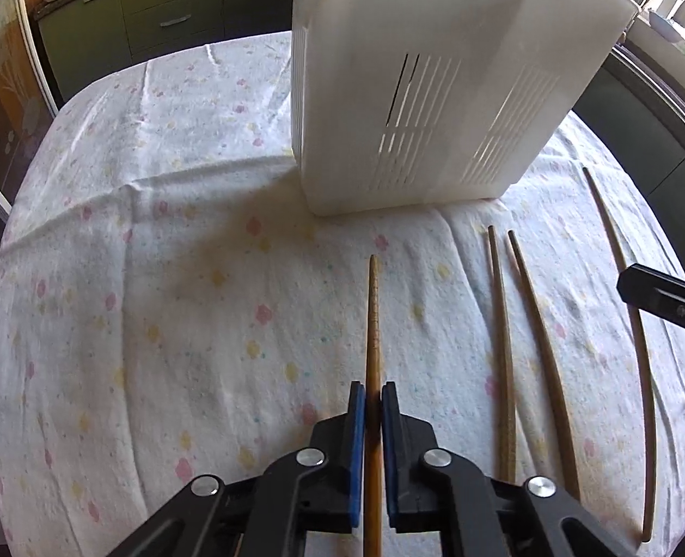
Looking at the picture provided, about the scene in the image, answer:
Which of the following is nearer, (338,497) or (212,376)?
(338,497)

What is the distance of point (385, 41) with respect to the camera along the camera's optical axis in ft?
0.297

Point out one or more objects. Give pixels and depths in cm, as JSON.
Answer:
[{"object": "white slotted utensil holder", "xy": [428, 89], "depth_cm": 11.3}, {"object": "wooden chopstick", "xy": [374, 325], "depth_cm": 14.4}]

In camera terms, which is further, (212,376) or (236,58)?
(236,58)

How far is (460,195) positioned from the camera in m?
0.186

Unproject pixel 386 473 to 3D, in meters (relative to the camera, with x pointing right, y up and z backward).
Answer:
(0.010, -0.047, -0.071)

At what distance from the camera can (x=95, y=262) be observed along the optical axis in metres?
0.152

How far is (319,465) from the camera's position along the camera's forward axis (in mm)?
73

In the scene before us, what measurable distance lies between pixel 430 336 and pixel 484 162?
0.097 meters

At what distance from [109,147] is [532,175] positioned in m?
0.327

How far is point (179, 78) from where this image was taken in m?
0.247

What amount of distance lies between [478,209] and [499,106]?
0.249 ft

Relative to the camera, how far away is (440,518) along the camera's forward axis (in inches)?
2.35

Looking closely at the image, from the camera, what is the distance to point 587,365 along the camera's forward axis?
151mm

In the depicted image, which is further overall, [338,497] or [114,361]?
[114,361]

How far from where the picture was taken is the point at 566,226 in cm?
20.2

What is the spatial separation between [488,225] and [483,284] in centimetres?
3.9

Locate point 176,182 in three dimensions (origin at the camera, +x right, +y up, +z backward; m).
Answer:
(-0.101, 0.059, -0.180)
